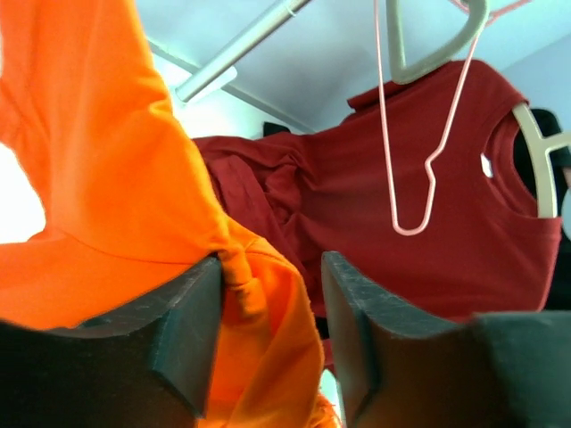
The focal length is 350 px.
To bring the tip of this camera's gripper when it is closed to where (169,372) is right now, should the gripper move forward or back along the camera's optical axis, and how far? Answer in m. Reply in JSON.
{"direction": "back", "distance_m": 0.070}

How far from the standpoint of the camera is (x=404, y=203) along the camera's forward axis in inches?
20.04

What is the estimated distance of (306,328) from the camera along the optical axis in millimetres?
148

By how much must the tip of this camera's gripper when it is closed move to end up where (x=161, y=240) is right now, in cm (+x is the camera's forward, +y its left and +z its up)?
(0.2, 4.9, 0.7)

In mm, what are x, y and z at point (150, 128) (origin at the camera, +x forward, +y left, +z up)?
(144, 57, 37)

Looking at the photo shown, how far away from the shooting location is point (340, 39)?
628 millimetres

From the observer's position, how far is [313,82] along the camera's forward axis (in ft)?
2.372

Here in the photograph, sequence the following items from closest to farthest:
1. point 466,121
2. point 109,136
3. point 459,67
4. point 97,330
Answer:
point 97,330 → point 109,136 → point 466,121 → point 459,67

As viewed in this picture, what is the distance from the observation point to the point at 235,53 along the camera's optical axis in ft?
1.410

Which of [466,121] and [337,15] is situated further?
[337,15]

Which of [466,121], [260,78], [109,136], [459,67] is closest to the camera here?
[109,136]

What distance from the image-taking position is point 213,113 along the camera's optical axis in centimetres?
61.1

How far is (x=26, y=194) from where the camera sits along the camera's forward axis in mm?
360

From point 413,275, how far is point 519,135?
0.751 ft

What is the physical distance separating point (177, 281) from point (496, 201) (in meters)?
0.425

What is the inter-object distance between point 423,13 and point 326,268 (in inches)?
24.78

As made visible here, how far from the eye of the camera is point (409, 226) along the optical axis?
1.597 feet

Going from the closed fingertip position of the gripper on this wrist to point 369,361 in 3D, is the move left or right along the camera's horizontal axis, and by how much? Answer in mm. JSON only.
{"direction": "right", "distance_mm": 22}

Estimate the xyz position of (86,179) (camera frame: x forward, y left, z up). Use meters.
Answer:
(0.153, 0.089, 0.017)

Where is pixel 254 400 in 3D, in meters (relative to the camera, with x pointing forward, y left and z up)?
(0.143, 0.014, -0.075)

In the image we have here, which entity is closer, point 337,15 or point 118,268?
point 118,268

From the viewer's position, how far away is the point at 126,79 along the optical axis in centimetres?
14.2

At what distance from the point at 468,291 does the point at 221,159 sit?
15.32 inches

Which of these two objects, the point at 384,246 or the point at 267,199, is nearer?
the point at 384,246

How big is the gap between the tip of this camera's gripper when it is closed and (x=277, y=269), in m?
0.006

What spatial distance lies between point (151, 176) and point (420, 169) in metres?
0.445

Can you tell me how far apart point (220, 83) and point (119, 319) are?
60.5 centimetres
